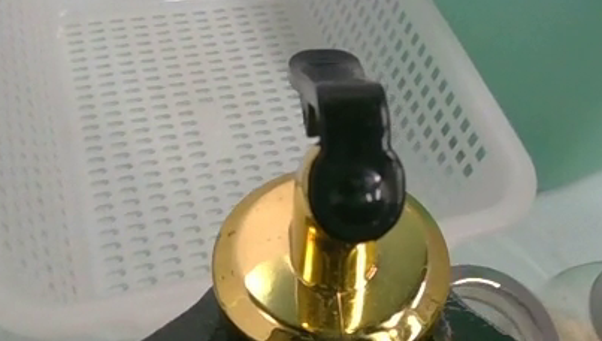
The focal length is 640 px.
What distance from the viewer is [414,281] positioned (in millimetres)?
99

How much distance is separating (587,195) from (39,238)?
1.182 feet

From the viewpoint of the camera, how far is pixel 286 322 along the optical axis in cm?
9.6

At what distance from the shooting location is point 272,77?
0.488 m

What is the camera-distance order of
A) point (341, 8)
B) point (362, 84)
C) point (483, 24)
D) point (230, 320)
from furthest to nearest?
point (341, 8), point (483, 24), point (230, 320), point (362, 84)

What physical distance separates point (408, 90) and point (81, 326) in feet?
0.790

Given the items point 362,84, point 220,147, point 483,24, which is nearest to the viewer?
point 362,84

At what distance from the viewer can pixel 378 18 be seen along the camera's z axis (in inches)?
16.92

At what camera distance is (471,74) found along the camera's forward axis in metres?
0.359

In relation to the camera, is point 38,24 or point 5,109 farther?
point 38,24

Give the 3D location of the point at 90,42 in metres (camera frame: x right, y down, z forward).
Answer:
(-0.154, -0.094, 0.488)

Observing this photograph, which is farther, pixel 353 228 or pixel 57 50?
pixel 57 50

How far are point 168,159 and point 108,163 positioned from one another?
0.037 metres

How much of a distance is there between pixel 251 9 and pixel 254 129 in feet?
0.426

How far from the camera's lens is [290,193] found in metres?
0.110

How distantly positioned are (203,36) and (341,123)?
1.459ft

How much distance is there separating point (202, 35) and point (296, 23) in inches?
2.98

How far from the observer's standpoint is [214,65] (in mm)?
489

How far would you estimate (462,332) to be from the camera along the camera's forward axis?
3.75 inches

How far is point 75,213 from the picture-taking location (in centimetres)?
39.0

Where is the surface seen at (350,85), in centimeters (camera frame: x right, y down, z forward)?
(0.6, -1.0, 8.0)

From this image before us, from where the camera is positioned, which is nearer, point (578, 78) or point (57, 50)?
point (578, 78)

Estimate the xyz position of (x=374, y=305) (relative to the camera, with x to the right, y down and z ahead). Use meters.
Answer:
(0.011, 0.020, 0.096)
